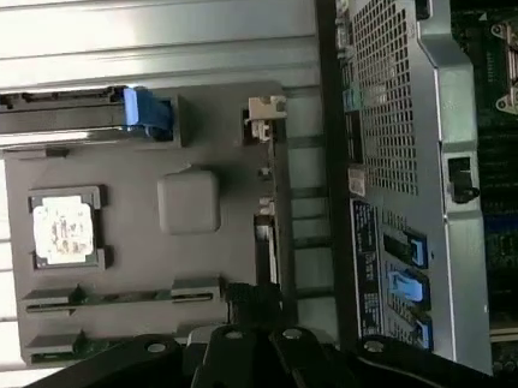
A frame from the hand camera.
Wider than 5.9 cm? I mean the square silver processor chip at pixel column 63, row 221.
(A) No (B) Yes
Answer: A
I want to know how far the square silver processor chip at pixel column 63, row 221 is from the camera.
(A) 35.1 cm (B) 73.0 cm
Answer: A
